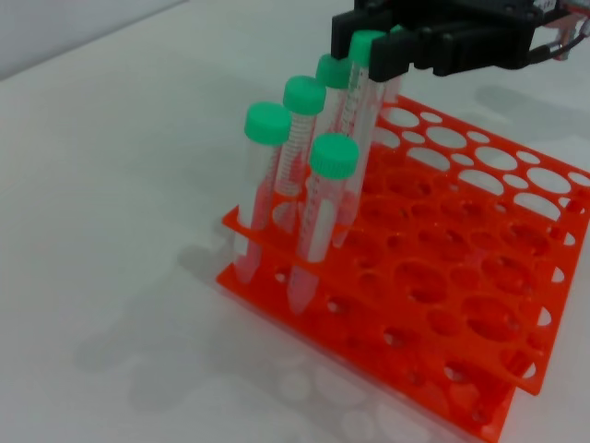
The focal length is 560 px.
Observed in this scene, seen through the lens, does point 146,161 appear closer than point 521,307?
No

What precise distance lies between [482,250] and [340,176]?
0.118 metres

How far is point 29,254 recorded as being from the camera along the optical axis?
32.1cm

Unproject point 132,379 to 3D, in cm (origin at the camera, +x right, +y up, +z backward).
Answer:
(-7.5, -7.5, -27.2)

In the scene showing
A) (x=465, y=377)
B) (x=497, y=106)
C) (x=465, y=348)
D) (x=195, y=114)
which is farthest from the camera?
(x=497, y=106)

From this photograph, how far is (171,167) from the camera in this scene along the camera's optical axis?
1.311 feet

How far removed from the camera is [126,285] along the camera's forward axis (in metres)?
0.315

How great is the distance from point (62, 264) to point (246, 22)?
382 millimetres

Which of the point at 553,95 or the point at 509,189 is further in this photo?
the point at 553,95

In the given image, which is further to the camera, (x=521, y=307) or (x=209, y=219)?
(x=209, y=219)

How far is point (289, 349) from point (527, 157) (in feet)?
0.749

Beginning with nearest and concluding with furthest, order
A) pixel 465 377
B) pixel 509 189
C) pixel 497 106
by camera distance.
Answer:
1. pixel 465 377
2. pixel 509 189
3. pixel 497 106

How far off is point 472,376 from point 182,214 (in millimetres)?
198

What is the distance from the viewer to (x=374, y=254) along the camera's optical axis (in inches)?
11.71

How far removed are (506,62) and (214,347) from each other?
0.648ft

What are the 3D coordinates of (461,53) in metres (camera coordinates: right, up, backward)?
(0.075, 0.074, -0.246)

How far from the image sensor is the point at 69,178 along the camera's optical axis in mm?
374

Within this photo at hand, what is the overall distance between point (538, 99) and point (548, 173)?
170mm

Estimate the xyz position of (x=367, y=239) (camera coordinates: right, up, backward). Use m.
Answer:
(0.042, -0.009, -0.303)

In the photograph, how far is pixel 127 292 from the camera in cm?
31.1

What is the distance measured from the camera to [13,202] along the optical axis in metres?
0.349

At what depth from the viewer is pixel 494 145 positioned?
393mm

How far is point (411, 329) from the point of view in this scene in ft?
0.842
